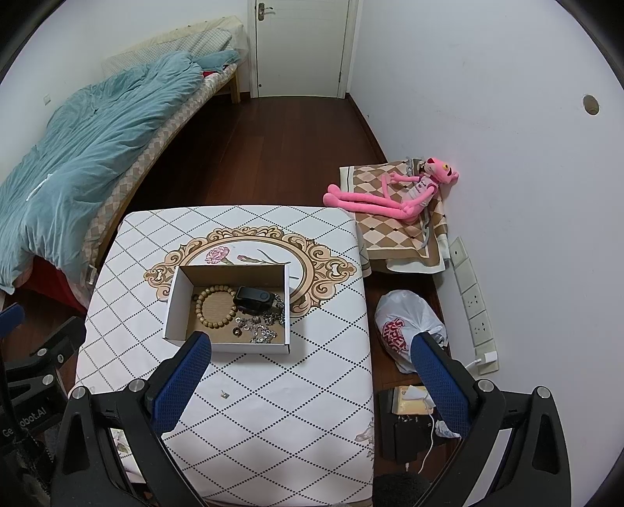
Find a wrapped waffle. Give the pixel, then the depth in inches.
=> The camera can't see the wrapped waffle from here.
Find a pink plush toy and give the pixel.
=> <377, 199>
Where in the image do you see a white plastic bag, and how far from the camera (in inches)?
=> <406, 332>, 24.6 inches
How far from the camera would you say the black watch is? In inches, please.
=> Approximately 13.1 inches.
Locate the open cardboard box and estimate the distance from the camera (inches).
=> <174, 308>, 12.2 inches
